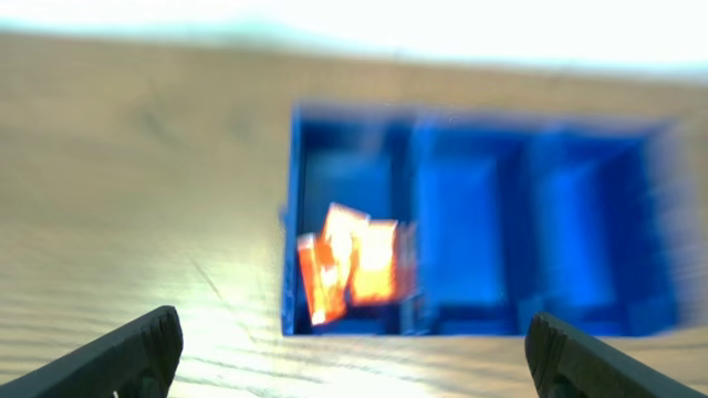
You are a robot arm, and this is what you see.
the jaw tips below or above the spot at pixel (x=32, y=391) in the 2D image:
Above
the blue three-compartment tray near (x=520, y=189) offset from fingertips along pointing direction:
8.5 in
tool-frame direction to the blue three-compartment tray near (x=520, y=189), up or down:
Down
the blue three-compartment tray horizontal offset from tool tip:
Right: 5.3 in
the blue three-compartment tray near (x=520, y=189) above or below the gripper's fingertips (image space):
Above
